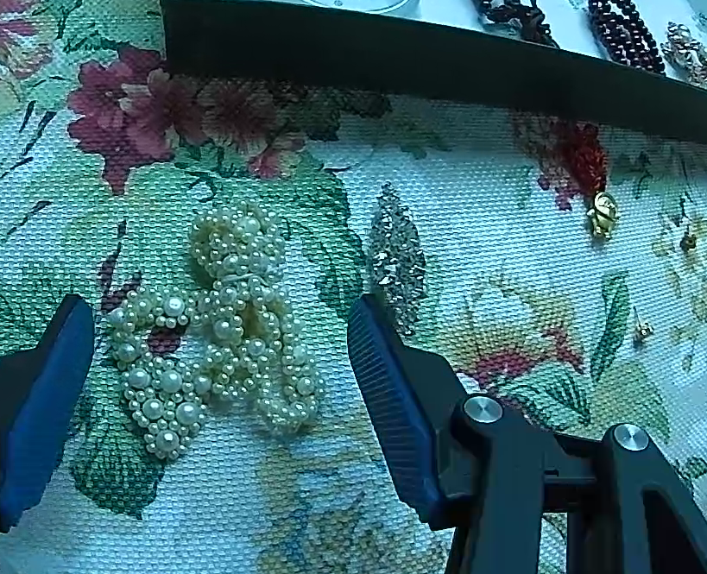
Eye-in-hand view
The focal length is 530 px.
quick check: pixel [192, 83] or pixel [170, 318] closer to cam? Pixel [170, 318].
quick check: pixel [78, 169] or pixel [598, 310] closer to cam? Pixel [78, 169].
Compute the norm of the vector from pixel [483, 256] to pixel [606, 220]. 5.5 cm.
Pixel [622, 337] — depth? 17.1 cm.
please estimate depth for pixel [606, 220] 17.7 cm.
What's the depth to pixel [483, 256]? 16.3 cm.
Using depth, how far is pixel [622, 337] from pixel [78, 169]? 18.5 cm.
